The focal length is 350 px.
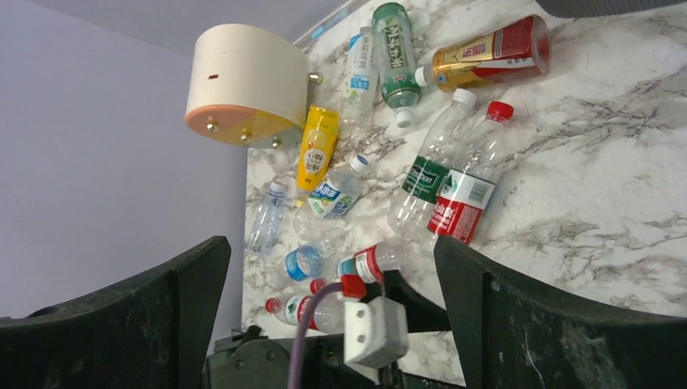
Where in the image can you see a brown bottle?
[494,53]

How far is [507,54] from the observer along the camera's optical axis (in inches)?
16.89

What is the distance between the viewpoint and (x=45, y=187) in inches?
28.44

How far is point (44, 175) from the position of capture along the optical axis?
0.724 m

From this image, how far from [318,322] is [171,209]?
0.508 metres

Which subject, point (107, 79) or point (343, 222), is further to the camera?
point (107, 79)

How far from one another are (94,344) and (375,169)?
0.597 meters

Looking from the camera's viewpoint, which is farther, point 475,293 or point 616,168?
point 616,168

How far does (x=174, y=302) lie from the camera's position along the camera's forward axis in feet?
0.330

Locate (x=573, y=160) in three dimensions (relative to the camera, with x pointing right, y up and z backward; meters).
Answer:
(0.277, 0.044, -0.423)

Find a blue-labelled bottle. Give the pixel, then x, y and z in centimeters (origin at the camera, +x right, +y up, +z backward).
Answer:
(332, 194), at (-2.5, 0.4, -63.6)

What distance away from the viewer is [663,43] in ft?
1.231

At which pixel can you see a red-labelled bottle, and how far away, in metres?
(465, 203), 0.455 metres

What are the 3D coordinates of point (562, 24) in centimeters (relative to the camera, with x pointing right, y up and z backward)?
(28.0, 22.3, -44.9)

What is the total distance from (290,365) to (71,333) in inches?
8.95

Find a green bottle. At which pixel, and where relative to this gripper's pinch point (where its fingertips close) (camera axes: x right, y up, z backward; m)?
(394, 49), offset (0.087, 0.262, -0.427)

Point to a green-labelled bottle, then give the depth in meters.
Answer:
(429, 174), 0.499 meters

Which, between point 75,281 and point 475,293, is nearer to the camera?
point 475,293

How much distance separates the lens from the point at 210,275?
0.127 meters

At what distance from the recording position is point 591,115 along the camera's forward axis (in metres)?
0.414

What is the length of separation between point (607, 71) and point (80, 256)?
0.978 meters

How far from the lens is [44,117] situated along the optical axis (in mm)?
738

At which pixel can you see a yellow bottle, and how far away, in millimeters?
[317,151], 700 millimeters
